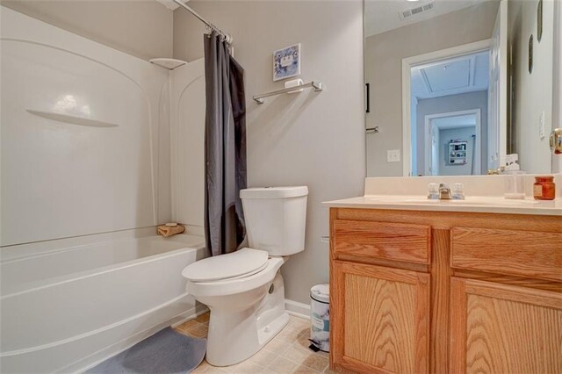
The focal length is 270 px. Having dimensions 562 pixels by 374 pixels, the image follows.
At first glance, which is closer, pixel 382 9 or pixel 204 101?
pixel 382 9

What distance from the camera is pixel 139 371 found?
4.12ft

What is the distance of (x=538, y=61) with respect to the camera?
3.74ft

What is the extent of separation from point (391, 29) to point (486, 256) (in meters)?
1.30

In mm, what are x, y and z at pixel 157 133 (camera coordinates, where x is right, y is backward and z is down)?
(-1077, -2314, -471)

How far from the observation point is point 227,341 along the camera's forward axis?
4.31 ft

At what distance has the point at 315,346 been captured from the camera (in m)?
1.42

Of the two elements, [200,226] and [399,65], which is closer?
[399,65]

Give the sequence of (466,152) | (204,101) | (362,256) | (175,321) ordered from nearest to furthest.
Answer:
1. (362,256)
2. (466,152)
3. (175,321)
4. (204,101)

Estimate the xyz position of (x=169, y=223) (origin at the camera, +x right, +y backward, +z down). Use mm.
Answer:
(-981, -2324, 319)

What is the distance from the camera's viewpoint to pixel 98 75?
1923 millimetres

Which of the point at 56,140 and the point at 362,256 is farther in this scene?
the point at 56,140

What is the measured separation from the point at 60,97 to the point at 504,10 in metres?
2.56

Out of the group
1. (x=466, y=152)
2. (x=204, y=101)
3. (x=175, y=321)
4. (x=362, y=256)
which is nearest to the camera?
(x=362, y=256)

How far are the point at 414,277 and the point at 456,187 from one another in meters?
0.54

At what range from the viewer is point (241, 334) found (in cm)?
135

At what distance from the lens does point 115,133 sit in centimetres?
203

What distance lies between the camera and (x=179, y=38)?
2.50m

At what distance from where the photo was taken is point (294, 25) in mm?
1760

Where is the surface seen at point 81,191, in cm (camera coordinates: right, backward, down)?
(-138, -183, 3)

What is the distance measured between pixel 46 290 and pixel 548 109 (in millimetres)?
2262

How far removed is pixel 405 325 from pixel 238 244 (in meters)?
1.19

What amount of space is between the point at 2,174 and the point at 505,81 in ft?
8.77
